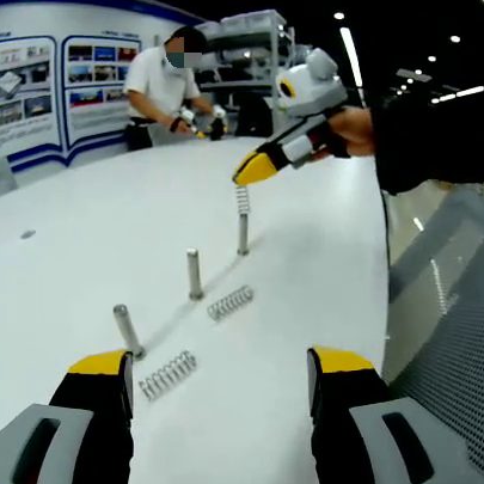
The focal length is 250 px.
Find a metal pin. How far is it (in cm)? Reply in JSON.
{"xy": [121, 311], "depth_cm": 17.5}
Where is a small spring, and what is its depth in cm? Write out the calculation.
Location: (240, 298)
Opposite edges: (210, 315), (253, 290)
Span in pixels = sqrt((253 - 210)**2 + (315 - 290)**2) = 50 px
Physical span ~ 5.4 cm
Depth = focal length * physical span / span in pixels = 250 * 5.4 / 50 = 27.0 cm
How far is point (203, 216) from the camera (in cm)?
46.9
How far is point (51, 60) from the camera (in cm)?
148.2
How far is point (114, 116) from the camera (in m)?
2.312
